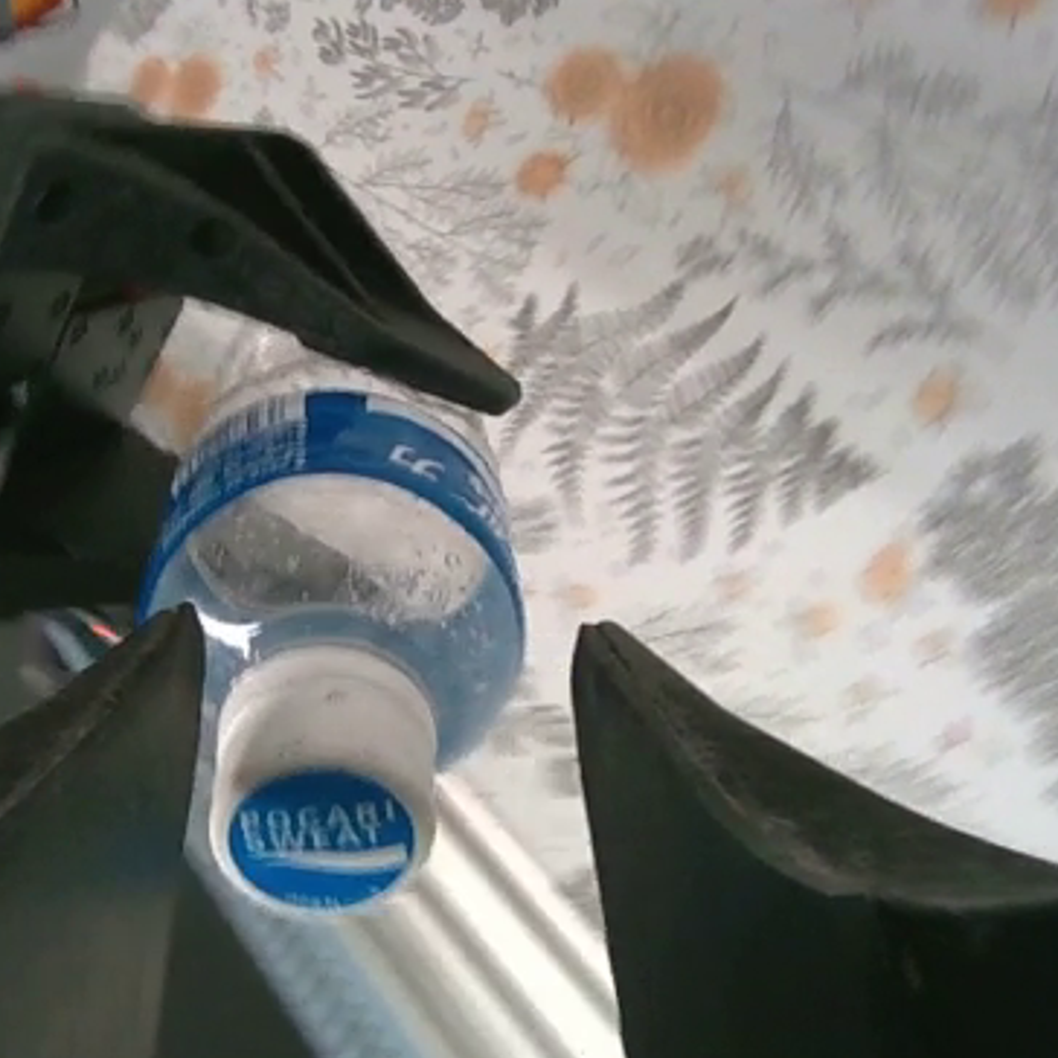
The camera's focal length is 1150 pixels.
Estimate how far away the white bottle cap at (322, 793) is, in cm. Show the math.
Real size ≈ 3.6 cm
Edge pixels: (322, 646), (322, 911)
Size in pixels = 911 - 646 = 265 px
Distance from the camera = focal length * real size / size in pixels = 1150 * 3.6 / 265 = 15.6 cm
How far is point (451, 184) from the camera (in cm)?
49.5
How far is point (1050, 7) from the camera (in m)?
0.359
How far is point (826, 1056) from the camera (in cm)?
6.2
